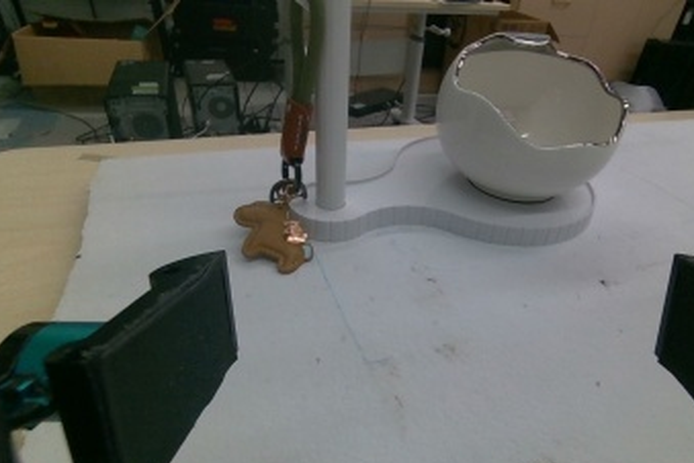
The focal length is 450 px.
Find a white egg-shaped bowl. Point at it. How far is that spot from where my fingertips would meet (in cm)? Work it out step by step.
Where the fingertips would meet: pixel (439, 274), depth ≈ 11.4 cm
White egg-shaped bowl: pixel (533, 109), depth ≈ 37.9 cm
Forward = object depth - fingertip depth = 37.9 - 11.4 = 26.5 cm
Right of the fingertips ≈ 10.3 cm
Down from the fingertips ≈ -12.3 cm
Straight-line distance = √(forward² + right² + down²) = √(26.5² + 10.3² + (-12.3)²) = 31.0 cm
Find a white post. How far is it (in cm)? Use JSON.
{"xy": [332, 85], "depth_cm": 25.6}
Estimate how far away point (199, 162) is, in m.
0.365
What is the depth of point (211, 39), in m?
2.373
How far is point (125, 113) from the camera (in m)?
1.298
